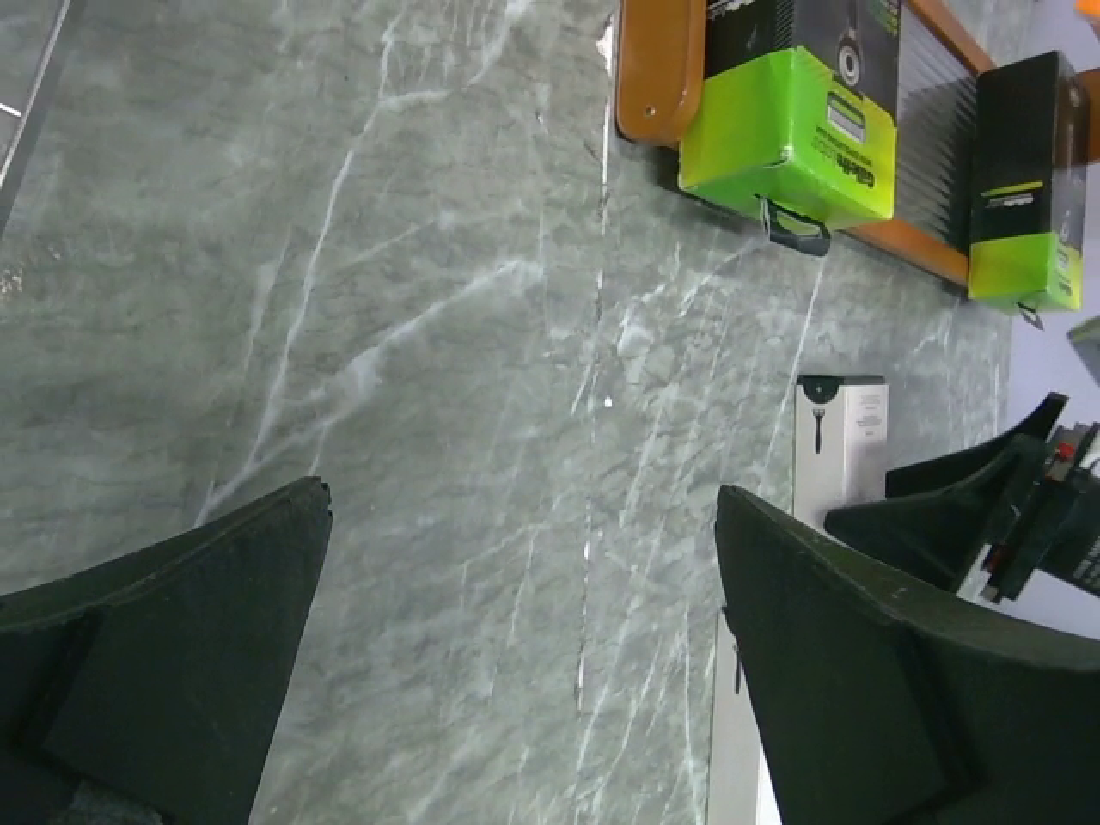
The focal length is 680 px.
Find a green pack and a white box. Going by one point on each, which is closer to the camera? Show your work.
Green pack: pixel (793, 129), depth ≈ 26.1 cm
White box: pixel (843, 411), depth ≈ 39.1 cm
Depths: 26.1 < 39.1
Answer: green pack
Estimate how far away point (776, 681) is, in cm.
10.9
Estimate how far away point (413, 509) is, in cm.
25.1
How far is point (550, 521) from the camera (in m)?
0.295
